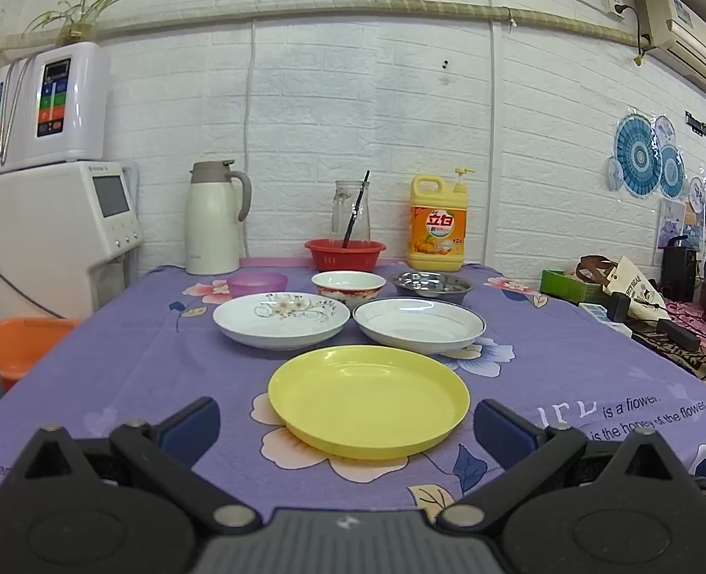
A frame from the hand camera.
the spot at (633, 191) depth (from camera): 1110mm
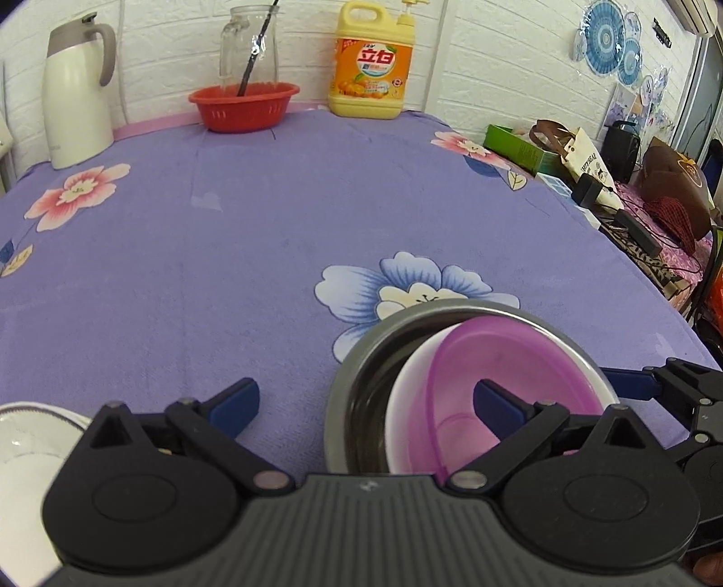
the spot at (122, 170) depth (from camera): 318mm
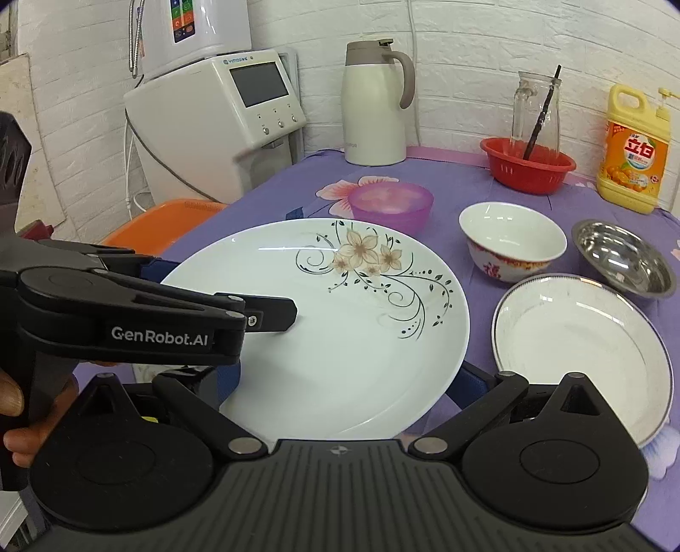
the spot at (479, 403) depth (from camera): 71mm
